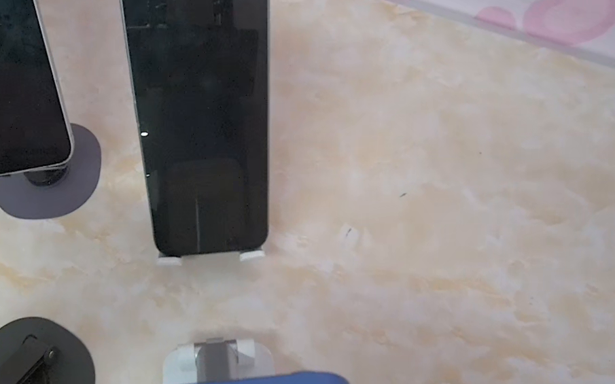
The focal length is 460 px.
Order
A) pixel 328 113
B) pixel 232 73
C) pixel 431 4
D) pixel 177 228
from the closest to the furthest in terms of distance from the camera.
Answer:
pixel 232 73, pixel 177 228, pixel 328 113, pixel 431 4

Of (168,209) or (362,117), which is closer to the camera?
(168,209)

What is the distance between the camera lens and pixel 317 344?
279 mm

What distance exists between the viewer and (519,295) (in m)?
0.32

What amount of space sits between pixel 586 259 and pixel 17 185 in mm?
387

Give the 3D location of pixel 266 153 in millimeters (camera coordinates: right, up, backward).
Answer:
(-25, 19, -263)

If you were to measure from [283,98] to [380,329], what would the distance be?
0.601 ft

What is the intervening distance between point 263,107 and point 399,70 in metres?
0.19

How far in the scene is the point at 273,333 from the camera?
0.914 feet

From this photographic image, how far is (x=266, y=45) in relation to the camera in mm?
242

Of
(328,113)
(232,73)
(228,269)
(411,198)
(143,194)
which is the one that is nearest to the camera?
(232,73)

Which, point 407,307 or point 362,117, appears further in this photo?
point 362,117

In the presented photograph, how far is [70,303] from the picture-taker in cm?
26.7

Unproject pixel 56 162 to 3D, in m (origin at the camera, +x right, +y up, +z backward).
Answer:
(-0.156, 0.019, -0.263)

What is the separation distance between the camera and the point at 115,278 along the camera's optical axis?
11.06 inches

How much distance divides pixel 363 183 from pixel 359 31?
0.14m

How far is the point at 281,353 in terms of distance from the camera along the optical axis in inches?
10.75

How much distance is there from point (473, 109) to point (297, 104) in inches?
5.07

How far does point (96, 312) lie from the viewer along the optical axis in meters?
0.27

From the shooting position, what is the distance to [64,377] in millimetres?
241

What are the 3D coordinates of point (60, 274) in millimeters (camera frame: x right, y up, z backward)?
(-165, -50, -276)

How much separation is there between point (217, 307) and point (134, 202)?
0.10m

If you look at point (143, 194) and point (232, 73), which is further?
point (143, 194)
